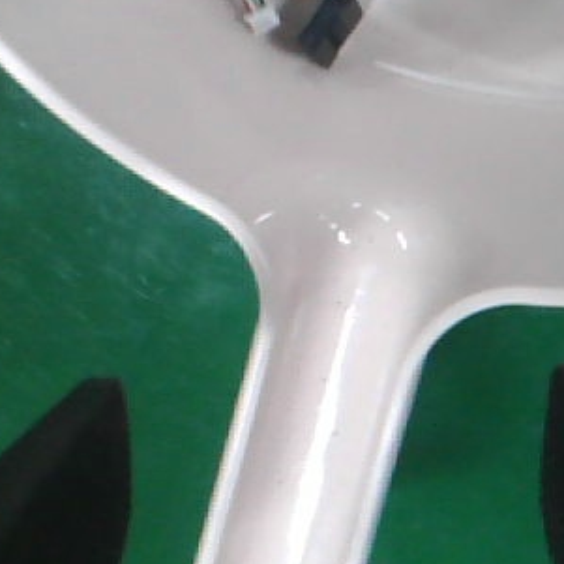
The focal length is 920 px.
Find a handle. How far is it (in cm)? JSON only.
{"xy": [351, 282], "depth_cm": 16.6}
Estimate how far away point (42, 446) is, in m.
0.097
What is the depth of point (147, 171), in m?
0.156
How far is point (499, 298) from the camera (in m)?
0.148
